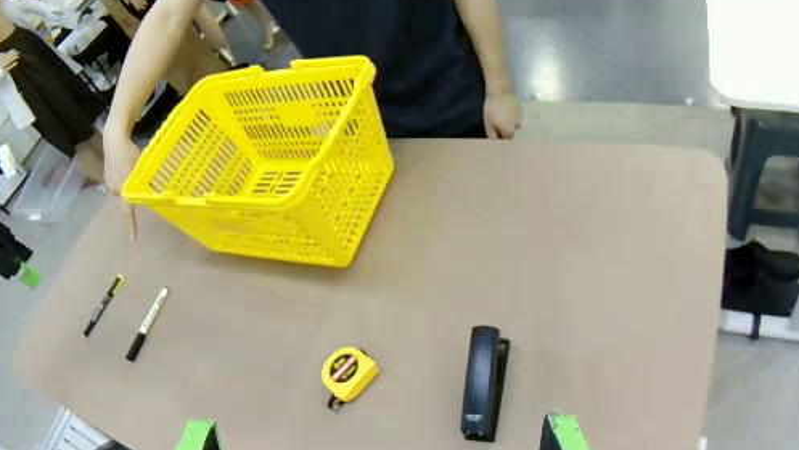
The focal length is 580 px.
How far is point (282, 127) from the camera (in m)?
0.92
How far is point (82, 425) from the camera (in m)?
1.03
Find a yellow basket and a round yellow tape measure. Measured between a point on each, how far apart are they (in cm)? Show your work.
Yellow basket: pixel (270, 166), depth ≈ 100.0 cm
Round yellow tape measure: pixel (349, 370), depth ≈ 67.7 cm
Gap in the image plane ≈ 32.5 cm
Depth gap = 100.0 − 67.7 = 32.3 cm
Total distance = √(gap in the image plane² + depth gap²) = √(32.5² + 32.3²) = 45.8 cm
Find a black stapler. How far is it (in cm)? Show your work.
Position in the image: (489, 351)
Edges: (477, 439), (492, 327)
Size in pixels = √((492 − 477)² + (439 − 327)²) = 113 px
Actual size ≈ 11.6 cm
Depth = focal length × actual size ÷ size in pixels = 580 × 11.6 ÷ 113 = 59.5 cm
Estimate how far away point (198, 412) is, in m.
0.76
